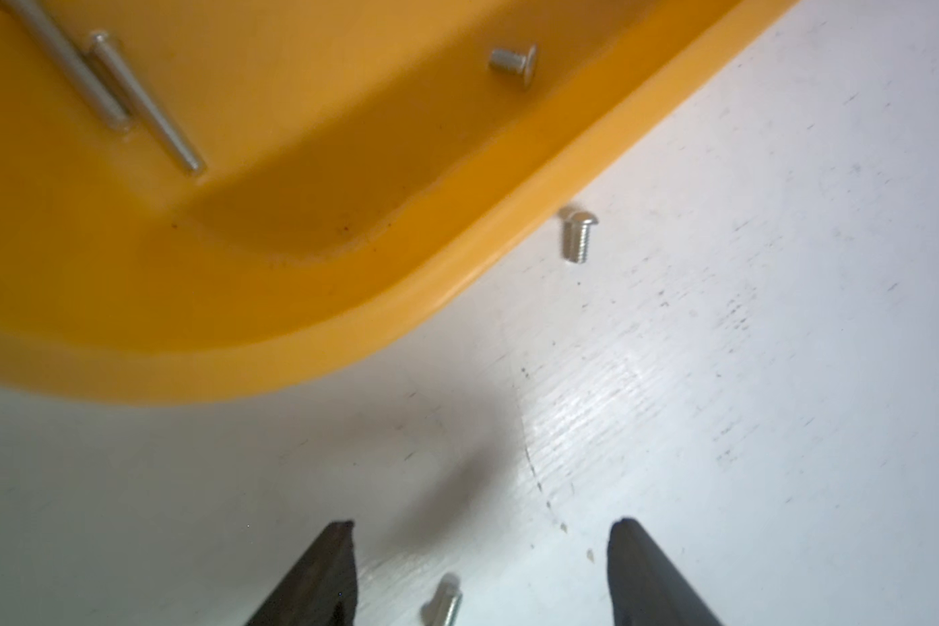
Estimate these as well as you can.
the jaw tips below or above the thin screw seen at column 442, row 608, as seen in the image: above
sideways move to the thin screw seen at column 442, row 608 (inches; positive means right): -0.5
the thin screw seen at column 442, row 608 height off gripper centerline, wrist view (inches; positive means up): -1.6
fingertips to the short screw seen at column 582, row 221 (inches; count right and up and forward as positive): +1.0, +1.8, +2.3
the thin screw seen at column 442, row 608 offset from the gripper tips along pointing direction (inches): 0.4
